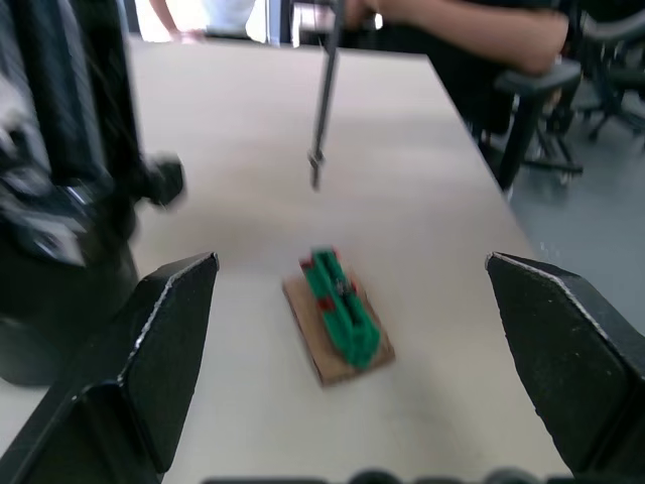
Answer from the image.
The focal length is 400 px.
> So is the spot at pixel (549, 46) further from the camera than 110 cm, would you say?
No
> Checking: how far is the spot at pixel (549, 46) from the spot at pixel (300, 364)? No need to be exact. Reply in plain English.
Straight-line distance, the spot at pixel (549, 46) to the spot at pixel (300, 364): 85 cm.
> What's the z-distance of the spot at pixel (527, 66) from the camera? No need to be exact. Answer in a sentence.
Relative to the camera, the spot at pixel (527, 66) sits at a depth of 76 cm.
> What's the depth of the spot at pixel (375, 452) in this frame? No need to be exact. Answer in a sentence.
The distance between the lens and the spot at pixel (375, 452) is 11 cm.
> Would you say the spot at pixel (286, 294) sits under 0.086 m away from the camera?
No
